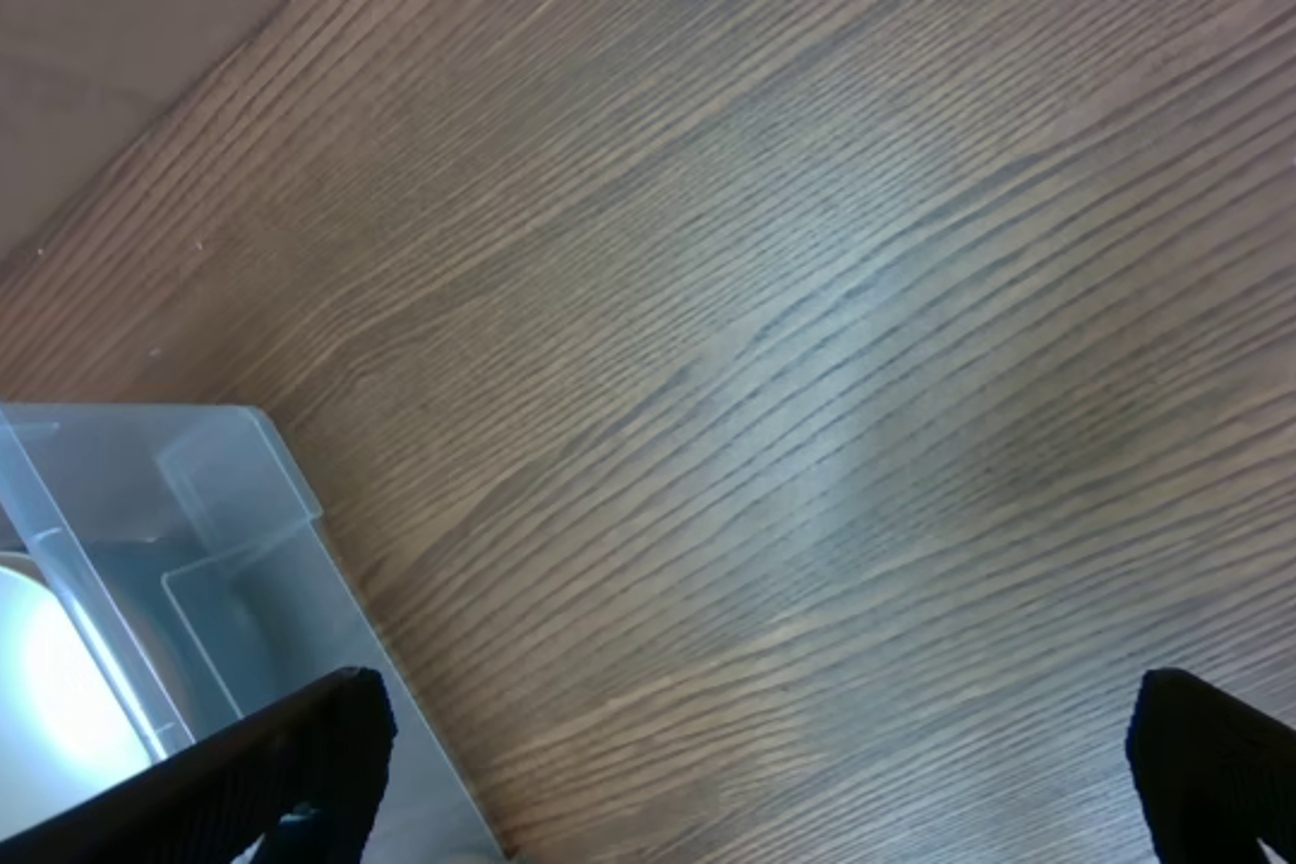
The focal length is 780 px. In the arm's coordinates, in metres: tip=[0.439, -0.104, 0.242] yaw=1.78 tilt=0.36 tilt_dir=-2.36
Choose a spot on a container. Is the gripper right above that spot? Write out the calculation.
Container: pixel (157, 505)
Going straight down, the gripper lands at: (868, 442)
Offset right in the picture ≈ -0.318 m
Offset up in the picture ≈ -0.035 m
Picture right, in the arm's axes = (cos(yaw), sin(yaw)) = (cos(1.78), sin(1.78)) = (-0.208, 0.978)
Picture up, in the arm's axes = (-sin(yaw), cos(yaw)) = (-0.978, -0.208)
Move = offset right × picture right + offset up × picture up = -0.318 × (-0.208, 0.978) + (-0.035) × (-0.978, -0.208) = (0.100, -0.304) m
New position = tip + move = (0.439, -0.104) + (0.100, -0.304) = (0.539, -0.408) m
Length of the move = √(0.100² + (-0.304)²) = 0.320 m
Lined up (within 0.02 m)? 0.320 ≥ 0.02, so no
